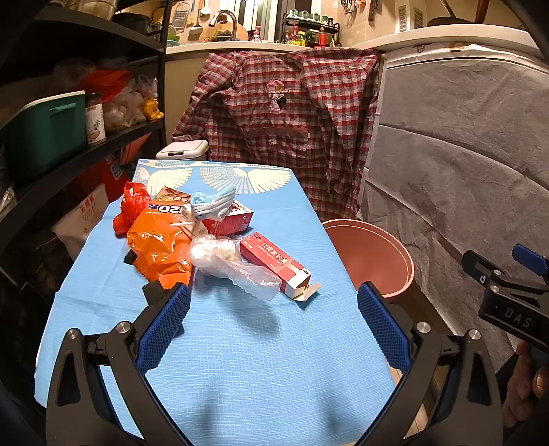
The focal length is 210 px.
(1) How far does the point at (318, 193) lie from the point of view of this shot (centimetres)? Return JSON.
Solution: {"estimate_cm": 87.1}
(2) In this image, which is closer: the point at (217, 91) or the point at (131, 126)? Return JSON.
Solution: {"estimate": "point at (131, 126)"}
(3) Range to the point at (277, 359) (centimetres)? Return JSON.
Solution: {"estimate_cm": 18.7}
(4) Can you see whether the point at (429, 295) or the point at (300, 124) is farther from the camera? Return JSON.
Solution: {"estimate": "point at (300, 124)"}
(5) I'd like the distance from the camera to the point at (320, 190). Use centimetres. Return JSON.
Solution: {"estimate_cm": 86.0}
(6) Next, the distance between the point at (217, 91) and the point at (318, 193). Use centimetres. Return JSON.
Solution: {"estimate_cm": 62.5}
